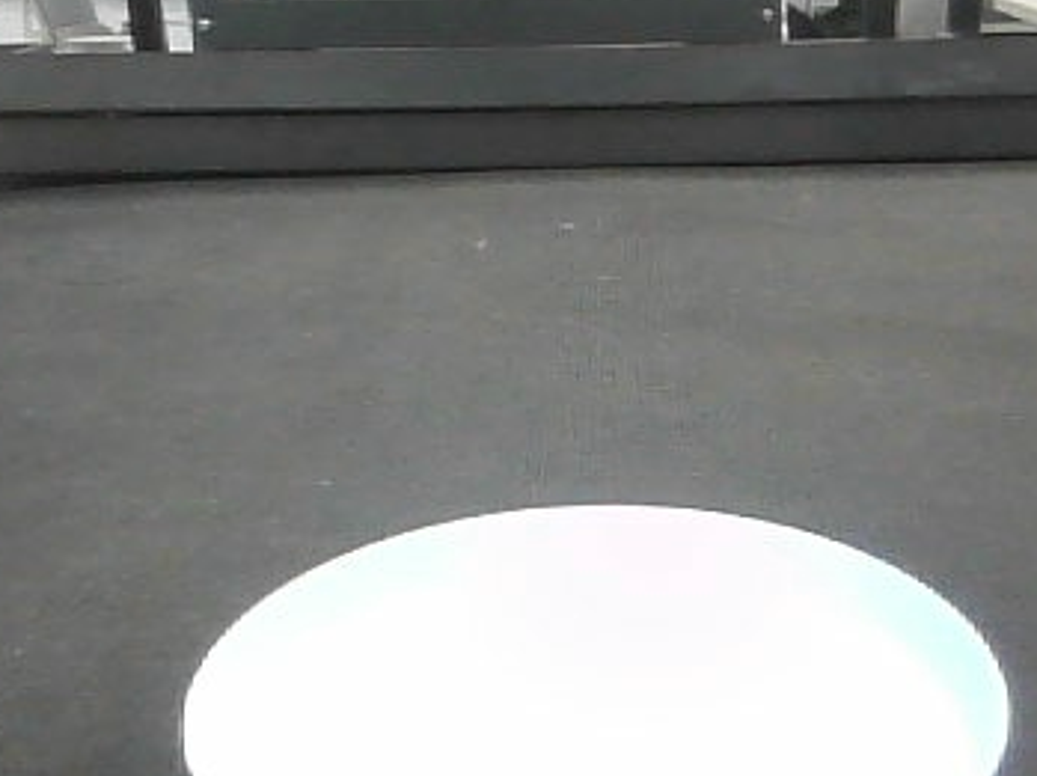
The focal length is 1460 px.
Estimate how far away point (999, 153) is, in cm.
101.0
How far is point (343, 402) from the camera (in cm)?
58.2
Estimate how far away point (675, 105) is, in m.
0.991
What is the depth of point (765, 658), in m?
0.377
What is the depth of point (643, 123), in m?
0.998
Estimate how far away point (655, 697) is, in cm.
35.7
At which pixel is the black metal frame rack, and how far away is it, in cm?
(268, 13), 175.2 cm
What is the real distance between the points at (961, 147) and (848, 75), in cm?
9.5
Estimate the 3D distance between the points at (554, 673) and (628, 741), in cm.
3.9
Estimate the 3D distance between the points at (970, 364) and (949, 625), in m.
0.281
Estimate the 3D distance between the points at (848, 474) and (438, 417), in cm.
16.0
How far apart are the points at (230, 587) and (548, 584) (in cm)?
9.4
